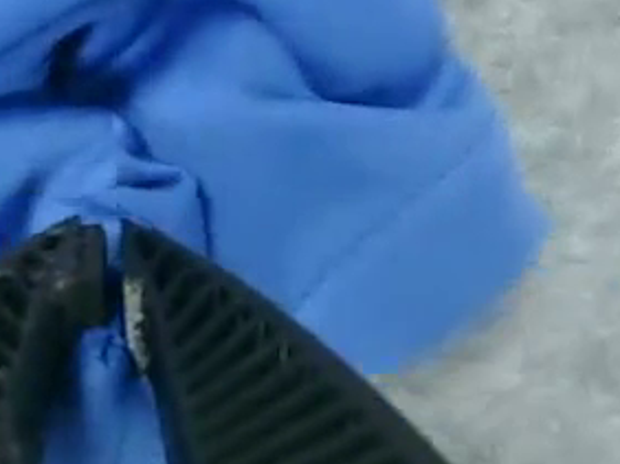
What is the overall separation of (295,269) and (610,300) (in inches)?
3.76

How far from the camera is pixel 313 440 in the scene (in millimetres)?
100

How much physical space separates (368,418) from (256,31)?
0.230 ft

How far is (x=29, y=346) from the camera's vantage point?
10.8cm

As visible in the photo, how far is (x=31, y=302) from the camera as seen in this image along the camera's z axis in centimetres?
11.4

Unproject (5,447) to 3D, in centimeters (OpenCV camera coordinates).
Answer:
(-2.9, 2.1, 9.6)

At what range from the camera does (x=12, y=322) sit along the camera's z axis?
111 millimetres

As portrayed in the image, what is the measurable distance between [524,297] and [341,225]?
0.076 meters

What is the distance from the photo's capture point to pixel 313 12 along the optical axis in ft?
0.489

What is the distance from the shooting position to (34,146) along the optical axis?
143mm

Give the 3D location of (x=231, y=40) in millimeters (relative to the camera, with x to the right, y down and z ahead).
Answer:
(-12, -29, 150)

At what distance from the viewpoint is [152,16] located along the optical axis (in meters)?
0.150

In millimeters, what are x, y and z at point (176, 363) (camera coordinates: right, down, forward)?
(-15, 15, 112)

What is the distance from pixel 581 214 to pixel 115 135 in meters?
0.115

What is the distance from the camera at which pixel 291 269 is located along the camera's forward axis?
0.530 ft

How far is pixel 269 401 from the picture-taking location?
105 mm

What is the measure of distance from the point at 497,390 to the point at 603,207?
0.045 m

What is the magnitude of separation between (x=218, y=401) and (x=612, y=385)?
0.150m

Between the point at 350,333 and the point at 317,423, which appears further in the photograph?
the point at 350,333
